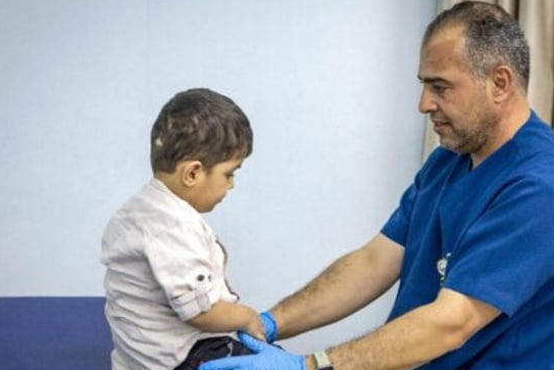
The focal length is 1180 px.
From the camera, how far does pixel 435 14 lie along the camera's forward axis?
291cm

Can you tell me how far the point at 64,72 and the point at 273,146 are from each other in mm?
540

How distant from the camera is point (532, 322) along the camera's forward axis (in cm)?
202

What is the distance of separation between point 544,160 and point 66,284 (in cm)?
138

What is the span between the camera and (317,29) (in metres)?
2.91

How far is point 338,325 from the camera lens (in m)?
3.00

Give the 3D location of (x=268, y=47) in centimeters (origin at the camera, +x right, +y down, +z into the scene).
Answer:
(-2, -34, 290)

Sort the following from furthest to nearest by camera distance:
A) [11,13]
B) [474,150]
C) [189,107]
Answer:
[11,13] → [474,150] → [189,107]

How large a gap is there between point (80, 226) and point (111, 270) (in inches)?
45.1

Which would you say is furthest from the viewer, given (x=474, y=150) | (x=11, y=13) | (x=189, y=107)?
(x=11, y=13)

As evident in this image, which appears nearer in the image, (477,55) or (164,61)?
(477,55)

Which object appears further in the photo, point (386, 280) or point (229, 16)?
point (229, 16)

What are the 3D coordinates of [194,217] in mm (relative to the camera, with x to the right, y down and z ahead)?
(-124, 48, 1778)

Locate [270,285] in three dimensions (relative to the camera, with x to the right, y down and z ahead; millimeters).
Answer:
(-15, 254, 2979)

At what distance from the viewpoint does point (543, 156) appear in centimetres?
204

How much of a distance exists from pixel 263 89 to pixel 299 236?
0.38 meters

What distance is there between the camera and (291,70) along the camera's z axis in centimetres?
291

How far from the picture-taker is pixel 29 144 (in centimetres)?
292

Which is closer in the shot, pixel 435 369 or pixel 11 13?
pixel 435 369

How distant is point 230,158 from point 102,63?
1.17 meters

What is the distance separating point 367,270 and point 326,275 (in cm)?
9

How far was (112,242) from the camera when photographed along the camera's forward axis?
178 cm

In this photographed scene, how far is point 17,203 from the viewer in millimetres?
2932
